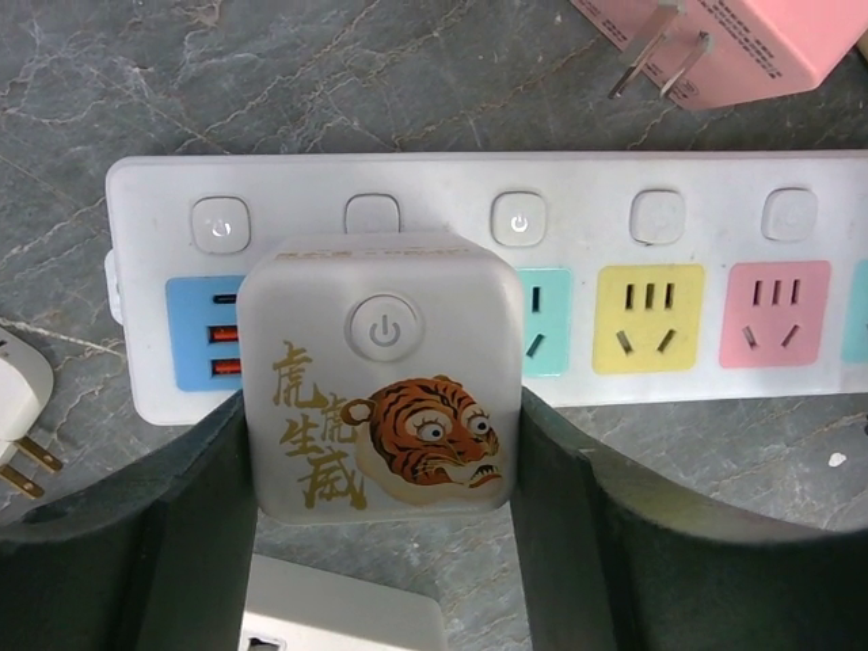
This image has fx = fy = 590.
If this photo were cut into a left photo and a right photo, which one, left or right, would the long white plastic power strip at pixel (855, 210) mostly be missing from? left
If grasping right here misses the long white plastic power strip, should the retry be further to the left or right in the camera view? right
